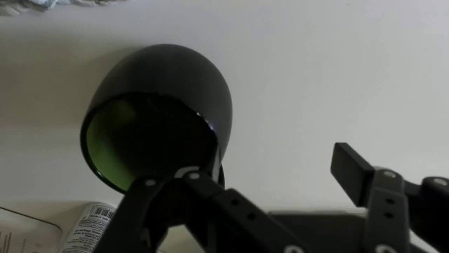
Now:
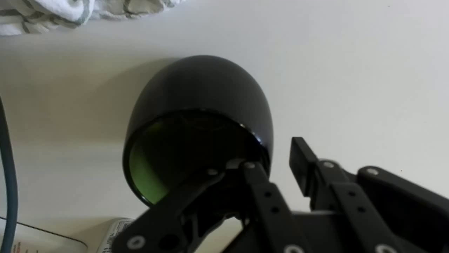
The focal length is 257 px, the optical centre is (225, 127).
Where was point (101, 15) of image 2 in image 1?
[71, 1]
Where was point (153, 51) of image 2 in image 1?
[123, 39]
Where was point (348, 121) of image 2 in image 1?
[311, 114]
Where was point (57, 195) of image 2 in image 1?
[29, 178]
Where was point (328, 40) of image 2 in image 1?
[291, 36]
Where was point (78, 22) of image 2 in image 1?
[45, 6]
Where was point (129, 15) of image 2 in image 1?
[99, 2]
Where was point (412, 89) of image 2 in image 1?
[370, 86]
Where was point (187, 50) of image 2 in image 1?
[156, 39]
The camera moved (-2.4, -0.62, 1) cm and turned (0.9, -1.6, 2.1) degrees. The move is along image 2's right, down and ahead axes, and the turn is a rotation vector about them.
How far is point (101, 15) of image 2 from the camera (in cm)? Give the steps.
Same point in image 1: (71, 1)
Lens distortion: small
Corrected for the turn = (71, 1) rotated by (-0.9, 1.6, -2.1) degrees = (77, 13)
Shift in x = 77 - 101 = -24 px
Pixels from centre = 77 - 225 = -148 px
Depth = (focal length · move right - pixels from centre · move ahead) / shift = (257 · (-2.4) - (-148) · 1) / (-24) = (-616.8 - (-148)) / (-24) = -468.8 / (-24) = 19.5 cm
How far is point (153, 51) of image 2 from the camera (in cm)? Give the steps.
Same point in image 1: (123, 39)
Lens distortion: small
Corrected for the turn = (123, 39) rotated by (-0.9, 1.6, -2.1) degrees = (129, 48)
Shift in x = 129 - 153 = -24 px
Pixels from centre = 129 - 225 = -96 px
Depth = (focal length · move right - pixels from centre · move ahead) / shift = (257 · (-2.4) - (-96) · 1) / (-24) = (-616.8 - (-96)) / (-24) = -520.8 / (-24) = 21.7 cm
